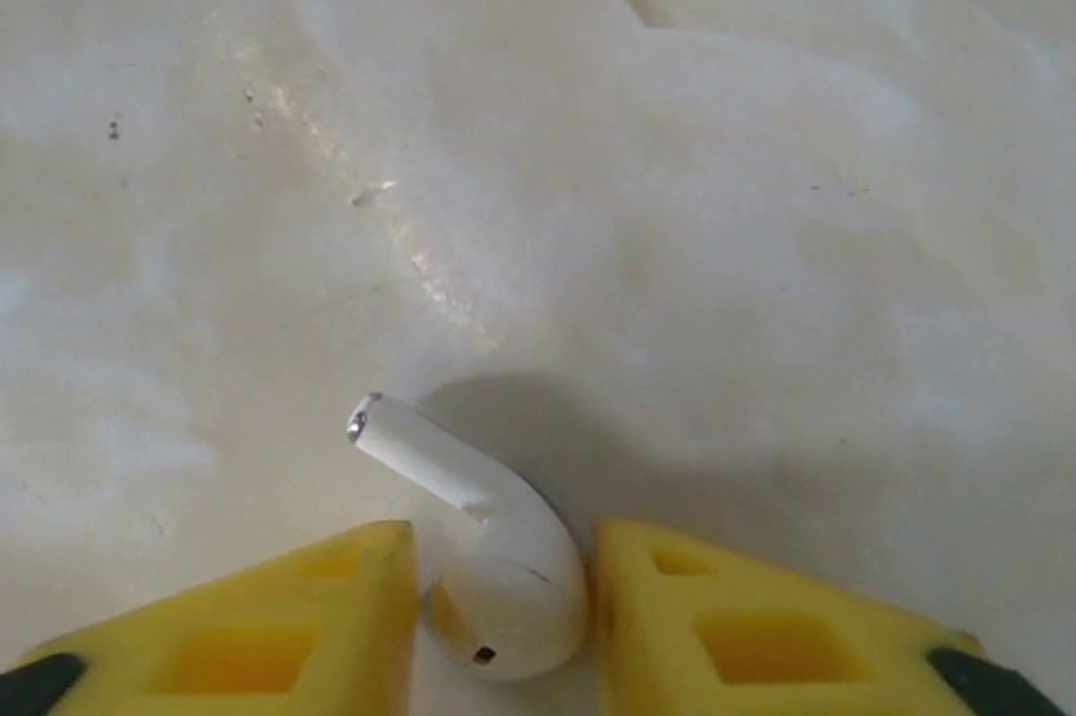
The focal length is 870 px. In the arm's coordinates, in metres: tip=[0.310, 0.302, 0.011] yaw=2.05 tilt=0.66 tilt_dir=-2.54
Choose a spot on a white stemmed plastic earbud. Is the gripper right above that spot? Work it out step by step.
White stemmed plastic earbud: at (508, 605)
Going straight down, the gripper lands at: (511, 566)
Error right in the image ≈ 0.000 m
Error up in the image ≈ -0.003 m
Image right, in the arm's axes = (cos(yaw), sin(yaw)) = (cos(2.05), sin(2.05)) = (-0.461, 0.887)
Image up, in the arm's axes = (-sin(yaw), cos(yaw)) = (-0.887, -0.461)
Move = error right · image right + error up · image up = 0.000 · (-0.461, 0.887) + (-0.003) · (-0.887, -0.461) = (0.003, 0.001) m
New position = tip + move = (0.310, 0.302) + (0.003, 0.001) = (0.313, 0.303) m
Distance to move = √(0.003² + 0.001²) = 0.003 m
Lined up (within 0.02 m)? 0.003 < 0.02, so yes
